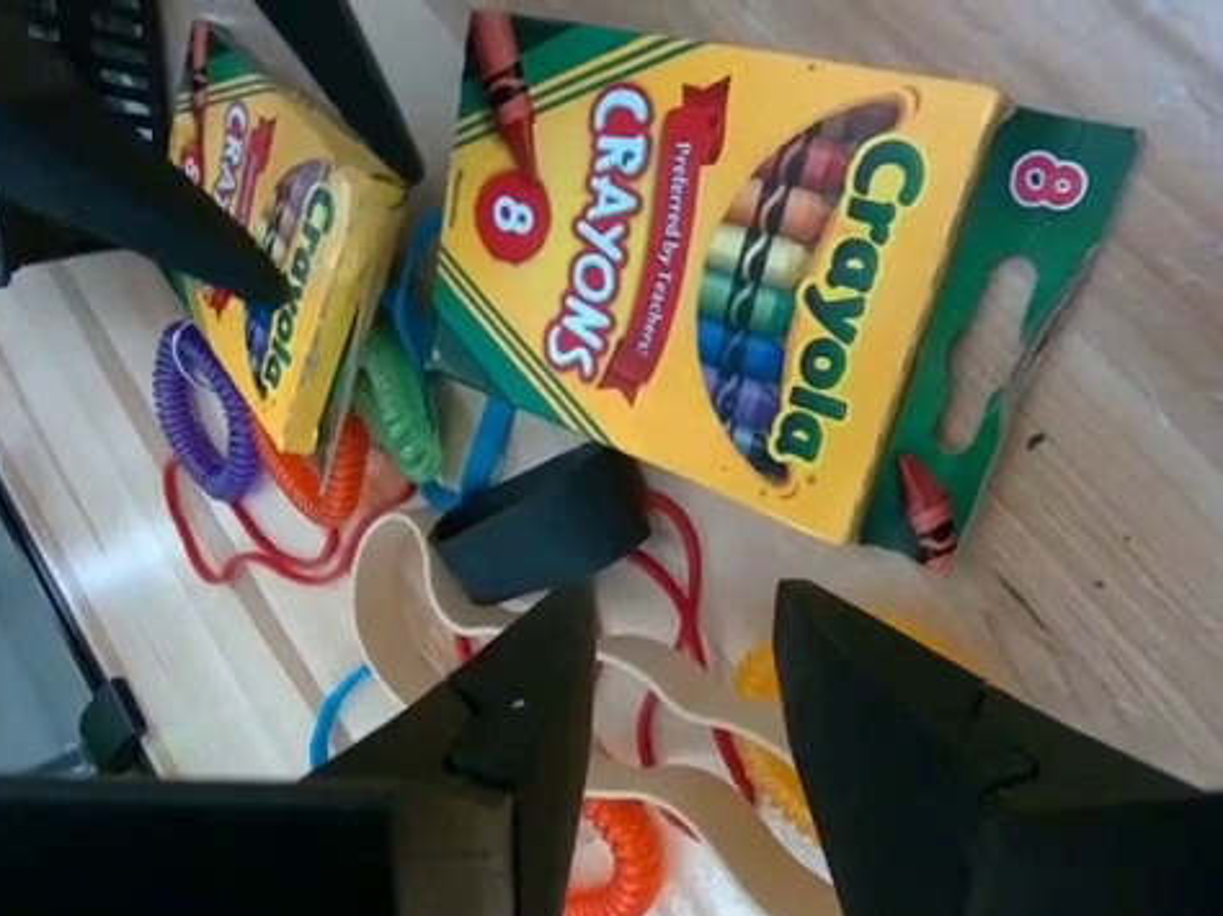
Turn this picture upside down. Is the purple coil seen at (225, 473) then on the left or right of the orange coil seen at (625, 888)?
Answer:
right
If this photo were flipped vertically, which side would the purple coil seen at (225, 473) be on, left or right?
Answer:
left
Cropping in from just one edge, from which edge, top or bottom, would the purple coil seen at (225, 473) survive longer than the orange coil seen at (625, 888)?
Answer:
bottom
